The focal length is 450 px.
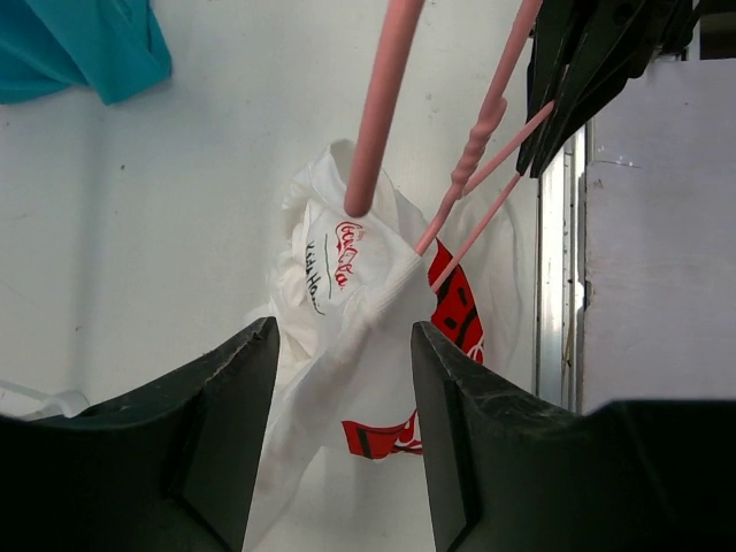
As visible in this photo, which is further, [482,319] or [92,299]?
[92,299]

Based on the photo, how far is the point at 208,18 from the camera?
0.534m

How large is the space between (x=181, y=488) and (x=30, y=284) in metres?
0.643

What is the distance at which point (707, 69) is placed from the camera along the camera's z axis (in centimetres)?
39.8

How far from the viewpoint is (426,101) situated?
0.461m

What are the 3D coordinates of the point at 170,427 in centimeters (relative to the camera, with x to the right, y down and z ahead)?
(-2.9, 2.3, 6.9)

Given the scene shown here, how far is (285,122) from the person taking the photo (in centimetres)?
50.0

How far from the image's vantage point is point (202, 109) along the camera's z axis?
528mm

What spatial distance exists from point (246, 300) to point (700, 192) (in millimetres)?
449

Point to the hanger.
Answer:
(380, 116)

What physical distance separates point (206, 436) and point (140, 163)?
0.547 metres

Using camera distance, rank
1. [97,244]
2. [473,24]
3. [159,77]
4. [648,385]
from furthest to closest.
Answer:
1. [97,244]
2. [159,77]
3. [473,24]
4. [648,385]

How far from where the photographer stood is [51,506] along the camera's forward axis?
0.048 metres

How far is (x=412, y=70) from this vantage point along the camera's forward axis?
1.530 ft

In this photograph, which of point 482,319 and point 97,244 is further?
point 97,244

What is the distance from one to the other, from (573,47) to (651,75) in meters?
0.268

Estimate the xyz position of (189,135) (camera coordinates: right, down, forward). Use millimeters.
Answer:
(-201, -172, 531)

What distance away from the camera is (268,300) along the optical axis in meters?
0.491
